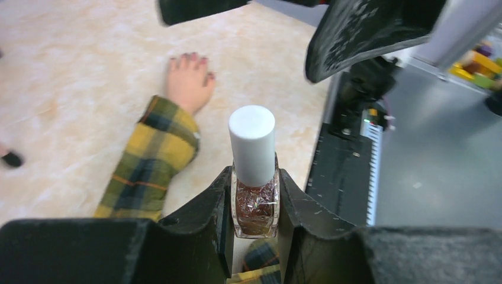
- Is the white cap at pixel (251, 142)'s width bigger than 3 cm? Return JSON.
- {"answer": false}
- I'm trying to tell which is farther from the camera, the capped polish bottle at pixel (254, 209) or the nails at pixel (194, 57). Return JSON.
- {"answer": "nails"}
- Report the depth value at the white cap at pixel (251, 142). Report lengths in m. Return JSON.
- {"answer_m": 0.081}
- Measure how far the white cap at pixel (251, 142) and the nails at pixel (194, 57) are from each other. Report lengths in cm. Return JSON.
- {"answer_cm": 48.7}
